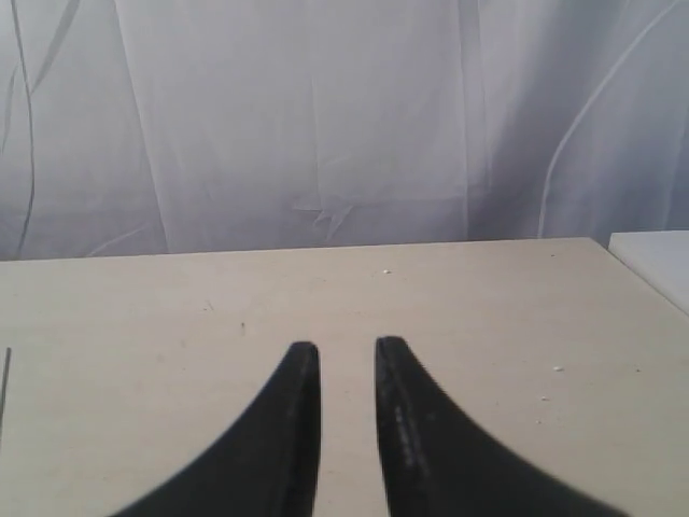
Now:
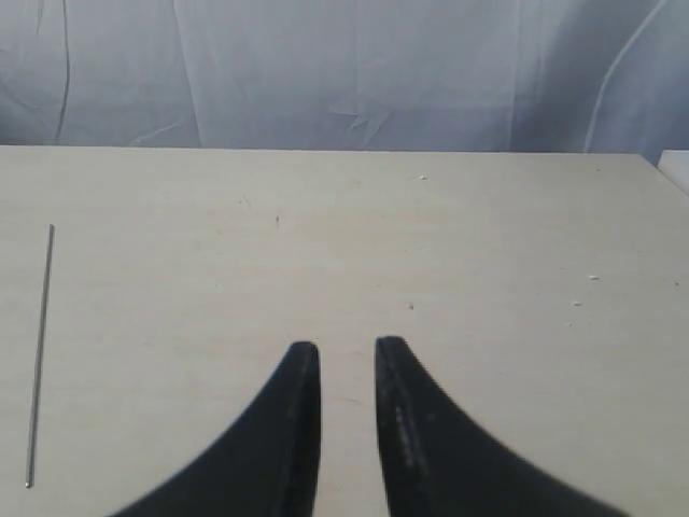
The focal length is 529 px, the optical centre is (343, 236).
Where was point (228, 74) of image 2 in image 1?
[193, 178]
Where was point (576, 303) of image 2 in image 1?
[543, 397]
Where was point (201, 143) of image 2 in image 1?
[167, 245]
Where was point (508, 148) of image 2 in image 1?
[467, 235]
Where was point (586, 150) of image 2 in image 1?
[540, 236]
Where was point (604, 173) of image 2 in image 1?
[558, 259]
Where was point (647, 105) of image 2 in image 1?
[591, 190]
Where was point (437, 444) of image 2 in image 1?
on the gripper
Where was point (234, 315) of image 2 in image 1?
[198, 435]
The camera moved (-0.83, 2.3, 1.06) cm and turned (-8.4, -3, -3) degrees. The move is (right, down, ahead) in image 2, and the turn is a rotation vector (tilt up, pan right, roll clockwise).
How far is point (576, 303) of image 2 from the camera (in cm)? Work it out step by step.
In image 1: (543, 397)
Lens distortion: small
With the camera's turn undone = (543, 397) rotated by (8.4, 3, 3) degrees = (561, 328)
Shift in y = 328 - 303 = 25 px
Pixels from centre = 328 - 236 = 92 px
Depth = (focal length * move down - pixels from centre * move ahead) / shift = (529 * 2.3 - 92 * 1.06) / 25 = (1216.7 - 97.52) / 25 = 1119.18 / 25 = 44.8 cm
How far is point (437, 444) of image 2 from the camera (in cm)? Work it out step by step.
In image 1: it moves with the camera, so can't triangulate
Depth by eye: about 7.5 cm
